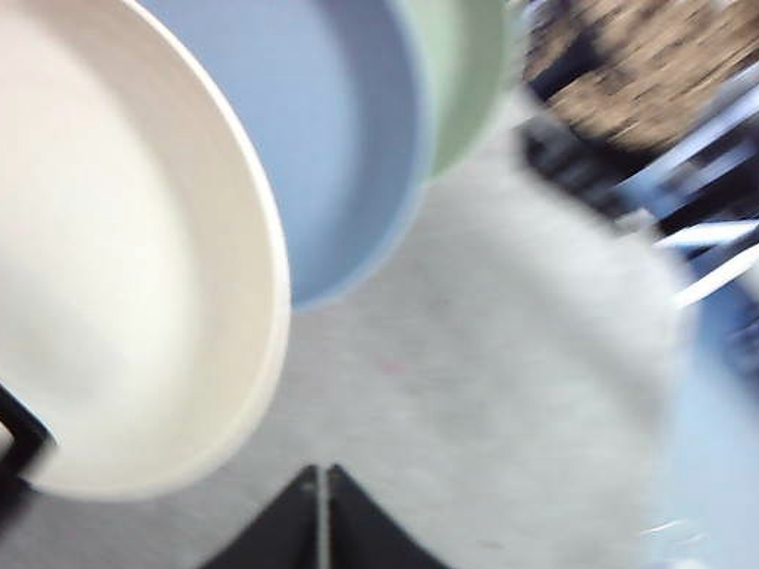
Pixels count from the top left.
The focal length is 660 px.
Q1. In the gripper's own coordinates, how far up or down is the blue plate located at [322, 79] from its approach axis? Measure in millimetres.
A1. 82 up

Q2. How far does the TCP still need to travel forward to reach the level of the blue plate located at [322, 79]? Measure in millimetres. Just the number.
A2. 233

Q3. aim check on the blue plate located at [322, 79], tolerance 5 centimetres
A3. No.

